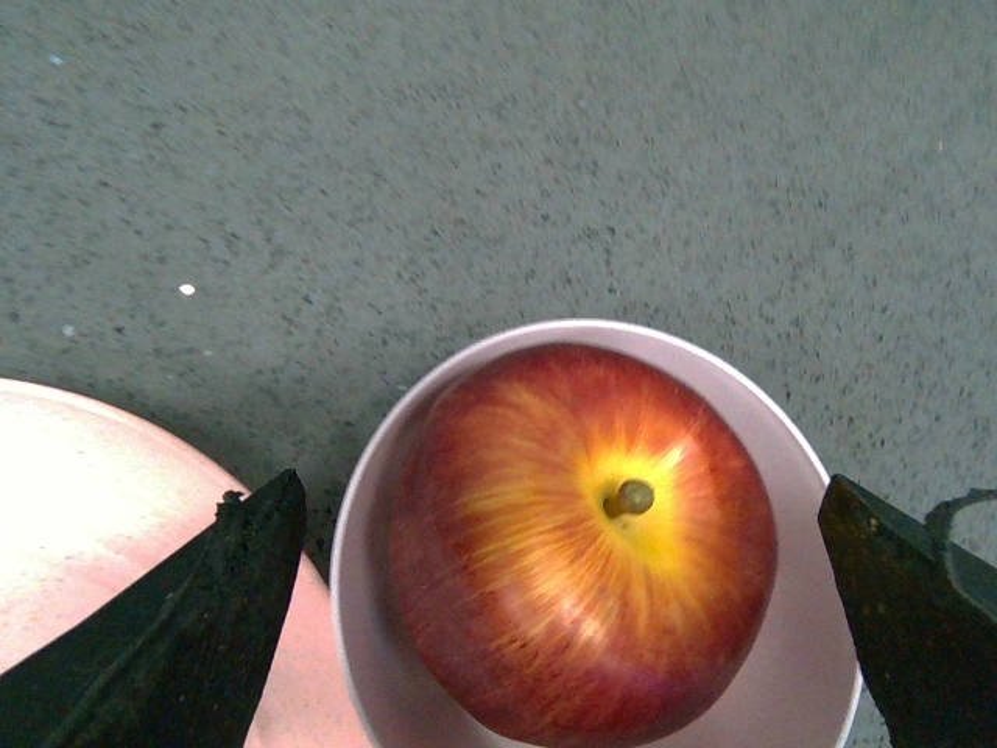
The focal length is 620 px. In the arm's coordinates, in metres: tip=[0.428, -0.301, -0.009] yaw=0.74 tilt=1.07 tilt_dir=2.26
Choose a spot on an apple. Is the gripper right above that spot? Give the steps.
Apple: pixel (583, 553)
Where the gripper would land: (557, 501)
Offset right in the image ≈ 0.005 m
Offset up in the image ≈ -0.008 m
Image right, in the arm's axes = (cos(yaw), sin(yaw)) = (cos(0.74), sin(0.74)) = (0.738, 0.674)
Image up, in the arm's axes = (-sin(yaw), cos(yaw)) = (-0.674, 0.738)
Move = offset right × image right + offset up × image up = 0.005 × (0.738, 0.674) + (-0.008) × (-0.674, 0.738) = (0.009, -0.003) m
New position = tip + move = (0.428, -0.301) + (0.009, -0.003) = (0.437, -0.304) m
Length of the move = √(0.009² + (-0.003)²) = 0.009 m
Lined up (within 0.02 m)? 0.009 < 0.02, so yes
